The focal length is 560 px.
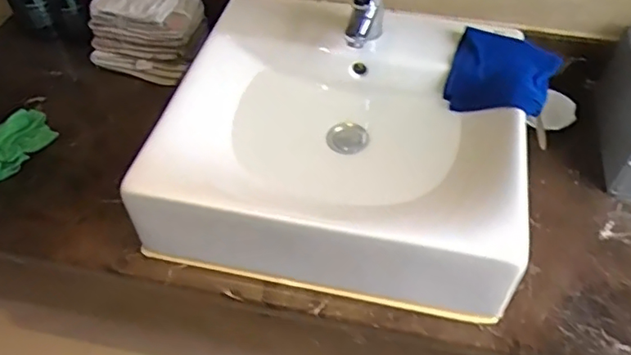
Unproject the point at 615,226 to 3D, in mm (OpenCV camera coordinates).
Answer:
(412, 68, 769)

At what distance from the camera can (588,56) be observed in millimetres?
916

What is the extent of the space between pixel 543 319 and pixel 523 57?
35.5 centimetres

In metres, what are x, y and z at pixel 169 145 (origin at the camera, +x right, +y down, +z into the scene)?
(-0.184, -0.041, 0.705)

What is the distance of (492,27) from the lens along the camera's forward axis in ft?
2.817

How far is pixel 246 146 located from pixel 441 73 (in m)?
0.302

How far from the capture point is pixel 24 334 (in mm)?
1406

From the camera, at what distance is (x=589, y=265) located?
724 millimetres

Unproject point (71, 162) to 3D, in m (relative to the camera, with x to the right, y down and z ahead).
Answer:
(-0.373, -0.023, 0.860)

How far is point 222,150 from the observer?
731 mm

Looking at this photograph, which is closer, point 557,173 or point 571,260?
point 571,260

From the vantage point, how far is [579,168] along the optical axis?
0.848 metres

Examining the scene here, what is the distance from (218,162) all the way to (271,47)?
210mm

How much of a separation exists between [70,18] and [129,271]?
51.7 cm

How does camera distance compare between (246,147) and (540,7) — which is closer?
(246,147)

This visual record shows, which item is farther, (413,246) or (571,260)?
(571,260)

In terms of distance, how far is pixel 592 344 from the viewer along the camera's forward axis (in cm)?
65.6

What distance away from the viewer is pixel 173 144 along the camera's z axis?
0.708 m

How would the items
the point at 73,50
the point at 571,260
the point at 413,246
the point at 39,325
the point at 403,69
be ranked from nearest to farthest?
the point at 413,246 < the point at 571,260 < the point at 403,69 < the point at 73,50 < the point at 39,325

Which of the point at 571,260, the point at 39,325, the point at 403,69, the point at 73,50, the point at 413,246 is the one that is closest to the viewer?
the point at 413,246

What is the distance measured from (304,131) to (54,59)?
55.2cm

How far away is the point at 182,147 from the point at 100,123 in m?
0.323

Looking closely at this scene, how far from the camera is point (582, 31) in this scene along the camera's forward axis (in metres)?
0.897
